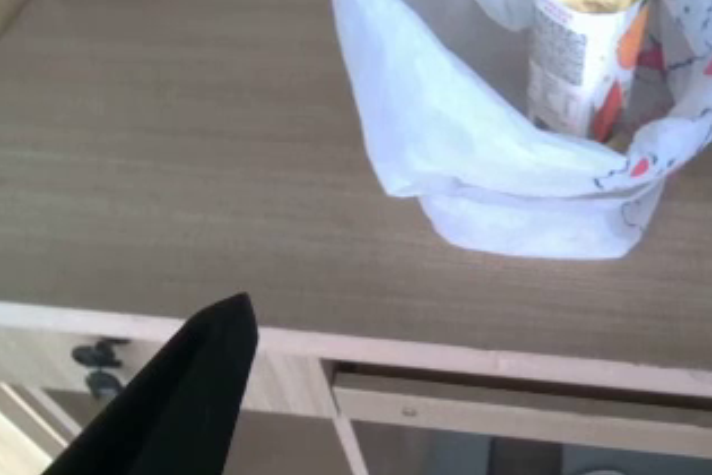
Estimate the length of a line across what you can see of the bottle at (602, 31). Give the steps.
Actual size ≈ 6.5 cm
Opposite edges: (537, 19), (641, 38)
Size in pixels = √((641 − 537)² + (38 − 19)²) = 106 px
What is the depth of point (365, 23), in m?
0.407
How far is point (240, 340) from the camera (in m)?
0.121
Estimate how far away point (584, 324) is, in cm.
45.9
